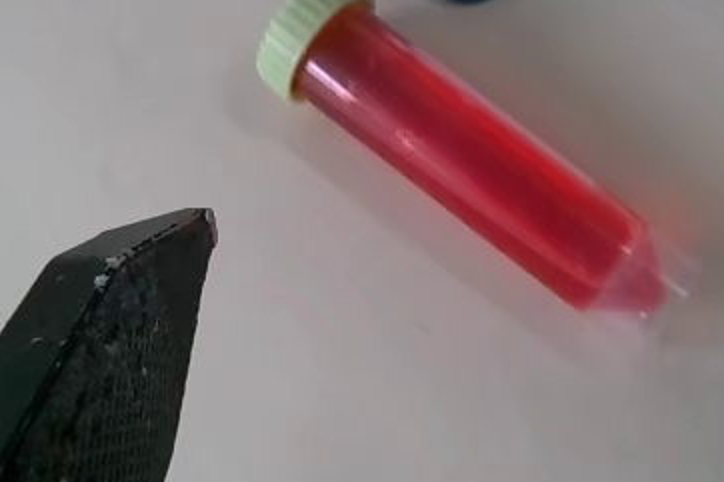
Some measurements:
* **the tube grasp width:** 0.025 metres
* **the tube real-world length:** 0.113 metres
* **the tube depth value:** 0.186 metres
